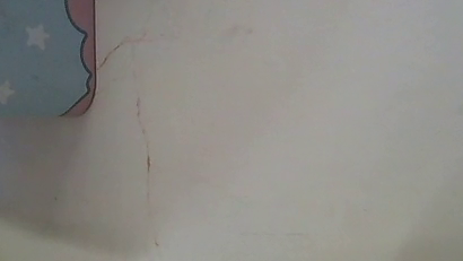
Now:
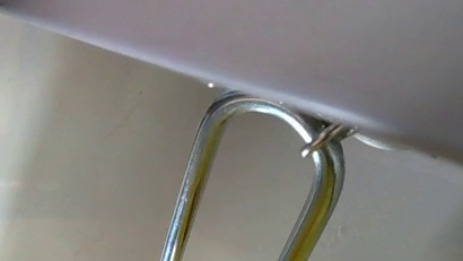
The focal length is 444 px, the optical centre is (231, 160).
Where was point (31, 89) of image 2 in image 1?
out of view
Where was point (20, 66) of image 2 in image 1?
out of view
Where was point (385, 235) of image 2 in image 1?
out of view
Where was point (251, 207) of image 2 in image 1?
out of view
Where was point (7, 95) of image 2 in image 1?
out of view
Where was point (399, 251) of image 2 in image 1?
out of view
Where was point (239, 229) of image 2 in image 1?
out of view
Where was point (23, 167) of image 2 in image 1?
out of view
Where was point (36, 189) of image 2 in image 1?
out of view
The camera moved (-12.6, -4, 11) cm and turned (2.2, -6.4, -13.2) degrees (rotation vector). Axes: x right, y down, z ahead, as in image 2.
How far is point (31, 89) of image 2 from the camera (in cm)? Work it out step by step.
In image 1: out of view, so can't triangulate
Estimated depth ≈ 24.3 cm
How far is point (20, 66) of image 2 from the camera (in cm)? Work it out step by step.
In image 1: out of view, so can't triangulate
Estimated depth ≈ 25.6 cm
